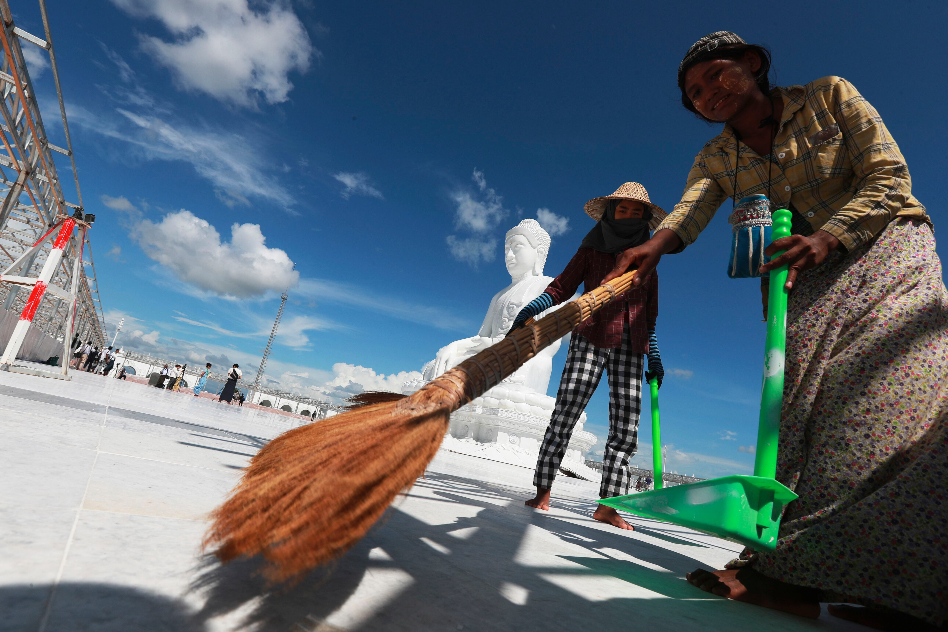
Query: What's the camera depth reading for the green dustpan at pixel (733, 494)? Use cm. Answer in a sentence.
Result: The depth of the green dustpan at pixel (733, 494) is 106.8 centimetres.
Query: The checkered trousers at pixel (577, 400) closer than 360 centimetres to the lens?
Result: Yep.
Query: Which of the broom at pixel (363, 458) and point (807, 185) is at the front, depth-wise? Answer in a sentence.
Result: Looking at the broom at pixel (363, 458) and point (807, 185), the camera sits closer to the broom at pixel (363, 458).
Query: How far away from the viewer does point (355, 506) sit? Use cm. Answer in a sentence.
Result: Relative to the camera, point (355, 506) sits at a depth of 85.6 centimetres.
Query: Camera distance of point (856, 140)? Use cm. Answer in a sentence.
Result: Along the camera's viewing axis, point (856, 140) is 142.7 centimetres out.
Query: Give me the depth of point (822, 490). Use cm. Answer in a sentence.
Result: From the viewpoint of this photo, point (822, 490) is 119.5 centimetres away.
